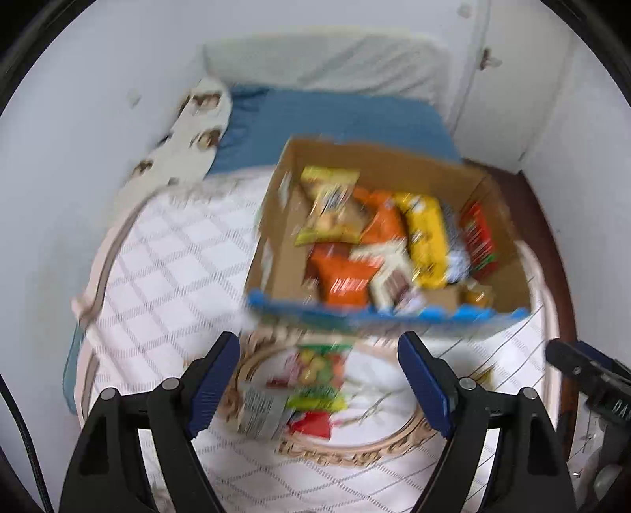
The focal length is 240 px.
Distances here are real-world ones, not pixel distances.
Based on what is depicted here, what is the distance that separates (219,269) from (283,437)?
0.235 m

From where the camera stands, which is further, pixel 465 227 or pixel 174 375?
pixel 465 227

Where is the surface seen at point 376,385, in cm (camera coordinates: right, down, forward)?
(7.6, 14.7, 26.7)

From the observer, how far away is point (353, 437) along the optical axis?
245 mm

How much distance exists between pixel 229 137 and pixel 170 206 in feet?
2.735

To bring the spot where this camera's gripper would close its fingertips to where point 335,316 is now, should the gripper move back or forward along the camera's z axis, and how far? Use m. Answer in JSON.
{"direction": "forward", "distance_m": 0.076}

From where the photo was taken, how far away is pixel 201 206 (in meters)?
0.353

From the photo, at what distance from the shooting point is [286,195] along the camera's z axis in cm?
32.4

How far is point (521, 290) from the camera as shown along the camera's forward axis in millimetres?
227

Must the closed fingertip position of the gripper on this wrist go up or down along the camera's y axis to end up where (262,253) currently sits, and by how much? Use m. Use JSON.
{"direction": "up", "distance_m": 0.046}

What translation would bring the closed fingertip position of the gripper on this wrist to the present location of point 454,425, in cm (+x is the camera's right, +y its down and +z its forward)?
(4.3, 1.5, -7.7)

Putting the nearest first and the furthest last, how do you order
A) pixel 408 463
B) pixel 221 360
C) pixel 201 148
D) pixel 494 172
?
pixel 221 360
pixel 408 463
pixel 201 148
pixel 494 172

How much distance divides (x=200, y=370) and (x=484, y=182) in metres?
0.433

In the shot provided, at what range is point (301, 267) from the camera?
12.62 inches

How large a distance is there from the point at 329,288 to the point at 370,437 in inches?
7.80

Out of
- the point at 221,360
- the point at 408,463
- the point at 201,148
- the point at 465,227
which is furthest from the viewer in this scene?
the point at 201,148

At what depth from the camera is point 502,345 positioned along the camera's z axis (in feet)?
0.914

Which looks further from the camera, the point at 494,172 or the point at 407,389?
the point at 494,172

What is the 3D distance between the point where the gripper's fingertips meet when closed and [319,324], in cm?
11.4

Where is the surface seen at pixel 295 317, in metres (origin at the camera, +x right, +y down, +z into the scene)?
(-0.018, 0.048, 0.224)

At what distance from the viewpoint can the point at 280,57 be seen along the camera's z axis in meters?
1.017

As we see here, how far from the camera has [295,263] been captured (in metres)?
0.324

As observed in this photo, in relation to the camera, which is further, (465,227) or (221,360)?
(465,227)

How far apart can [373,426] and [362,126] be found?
3.718ft

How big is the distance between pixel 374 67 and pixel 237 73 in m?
0.815

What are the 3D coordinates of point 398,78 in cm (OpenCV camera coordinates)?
(48.8, -109.3, 105.6)

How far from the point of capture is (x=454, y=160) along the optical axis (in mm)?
889
